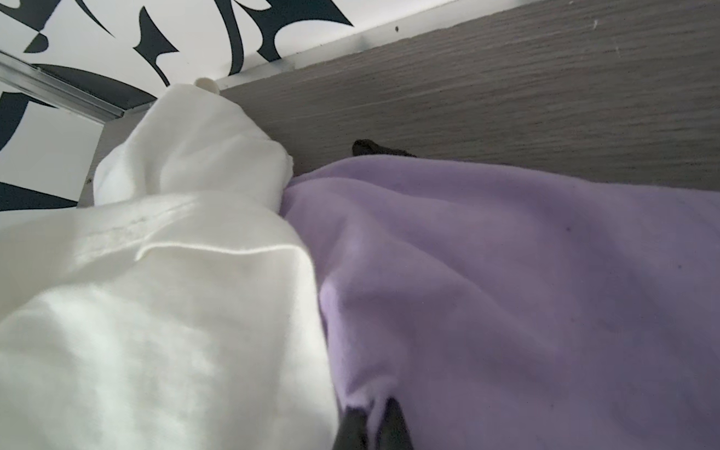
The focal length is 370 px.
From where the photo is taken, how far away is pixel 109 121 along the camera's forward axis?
2.063 ft

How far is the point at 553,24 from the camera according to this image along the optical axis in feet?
0.57

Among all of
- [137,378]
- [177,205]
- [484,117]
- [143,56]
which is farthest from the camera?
[143,56]

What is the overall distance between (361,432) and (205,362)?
0.05 m

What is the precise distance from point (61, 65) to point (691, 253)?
692 mm

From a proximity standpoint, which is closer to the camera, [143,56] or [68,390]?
[68,390]

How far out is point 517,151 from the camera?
0.562ft

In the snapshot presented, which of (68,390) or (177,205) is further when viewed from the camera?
(177,205)

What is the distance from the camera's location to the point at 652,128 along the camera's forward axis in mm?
140

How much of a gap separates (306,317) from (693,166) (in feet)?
0.48

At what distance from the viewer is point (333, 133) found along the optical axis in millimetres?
255

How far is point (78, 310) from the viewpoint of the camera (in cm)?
10.9

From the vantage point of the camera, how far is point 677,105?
13.7 centimetres

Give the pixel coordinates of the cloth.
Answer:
(581, 329)

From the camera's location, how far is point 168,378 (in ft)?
0.33

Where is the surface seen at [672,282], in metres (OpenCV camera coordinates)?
(0.097, 0.017, 0.112)

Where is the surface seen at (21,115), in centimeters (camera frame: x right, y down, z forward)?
(-50.8, -15.6, 56.4)

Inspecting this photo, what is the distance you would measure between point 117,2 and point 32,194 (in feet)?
1.29
